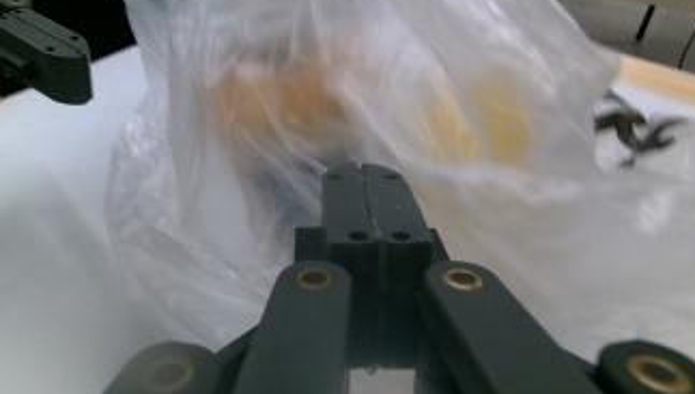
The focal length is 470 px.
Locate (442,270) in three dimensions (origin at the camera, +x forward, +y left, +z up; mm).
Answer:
(73, -14, -11)

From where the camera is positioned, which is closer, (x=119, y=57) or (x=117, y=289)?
(x=117, y=289)

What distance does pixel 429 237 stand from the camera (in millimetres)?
80

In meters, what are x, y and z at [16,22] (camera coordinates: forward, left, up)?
(0.179, 0.136, 0.071)

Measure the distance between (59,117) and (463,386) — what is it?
472mm

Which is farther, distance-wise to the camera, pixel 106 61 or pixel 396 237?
pixel 106 61

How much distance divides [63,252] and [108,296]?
0.057 m

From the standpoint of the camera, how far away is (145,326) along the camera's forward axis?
0.250 metres

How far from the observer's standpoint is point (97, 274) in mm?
279

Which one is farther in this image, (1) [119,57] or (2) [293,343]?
(1) [119,57]

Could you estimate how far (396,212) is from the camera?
88mm

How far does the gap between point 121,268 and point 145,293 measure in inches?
1.18

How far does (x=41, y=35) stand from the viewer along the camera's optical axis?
0.179 m

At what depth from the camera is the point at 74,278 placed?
278 mm

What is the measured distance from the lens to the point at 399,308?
0.262 ft

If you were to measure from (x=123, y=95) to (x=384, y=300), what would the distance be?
1.426 feet

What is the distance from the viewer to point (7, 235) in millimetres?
311

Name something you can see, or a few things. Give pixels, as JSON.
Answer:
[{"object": "bag", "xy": [379, 46]}]
